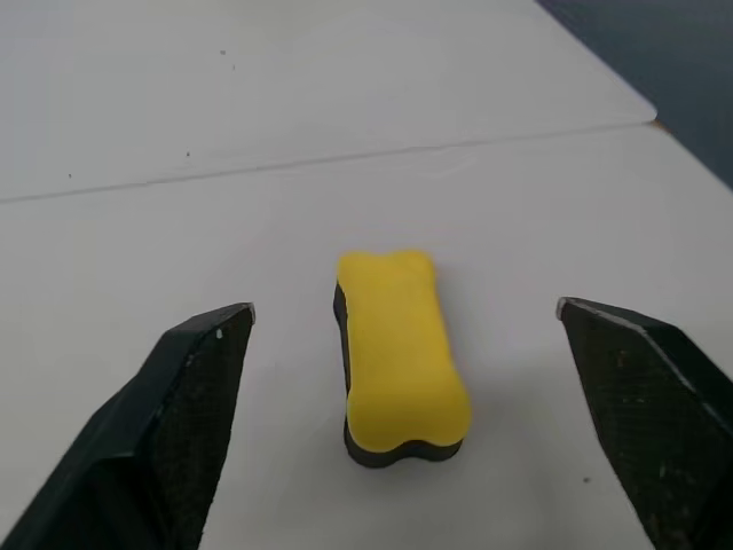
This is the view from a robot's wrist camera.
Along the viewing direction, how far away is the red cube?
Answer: I can't answer that: there isn't a red cube in the photo.
